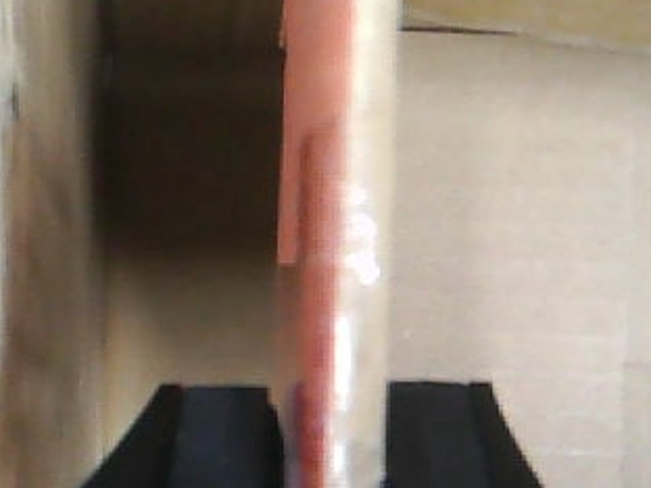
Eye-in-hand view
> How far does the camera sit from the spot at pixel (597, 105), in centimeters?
About 28.5 centimeters
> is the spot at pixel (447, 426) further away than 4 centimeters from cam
Yes
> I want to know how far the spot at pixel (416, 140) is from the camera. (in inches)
About 11.1 inches
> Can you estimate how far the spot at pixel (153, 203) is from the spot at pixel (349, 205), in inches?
About 9.3 inches
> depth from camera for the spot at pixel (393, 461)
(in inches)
About 3.5 inches
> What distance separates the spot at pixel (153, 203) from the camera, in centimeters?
About 31.6 centimeters
